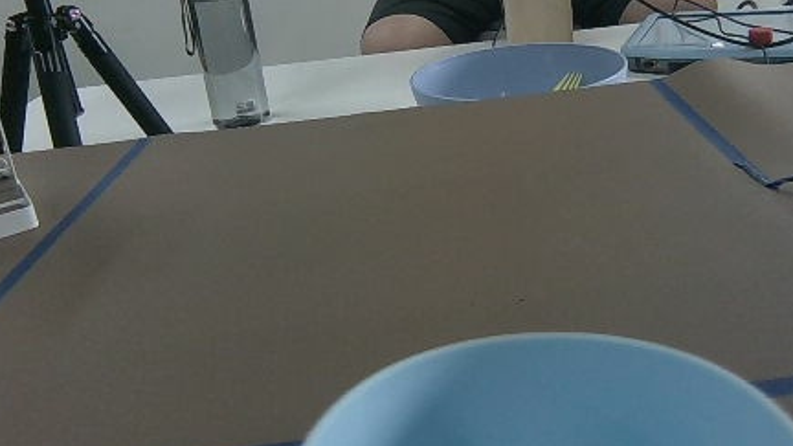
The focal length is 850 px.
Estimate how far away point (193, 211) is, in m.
0.511
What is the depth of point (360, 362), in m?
0.342
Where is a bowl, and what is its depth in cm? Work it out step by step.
Pixel: (513, 70)
Edge pixels: (412, 82), (622, 57)
Span in the image = sqrt((622 - 412)**2 + (82 - 57)**2) = 211 px
Physical span ~ 19.5 cm
Distance from the camera = focal length * physical span / span in the image = 850 * 19.5 / 211 = 78.6 cm
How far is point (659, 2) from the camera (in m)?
1.430
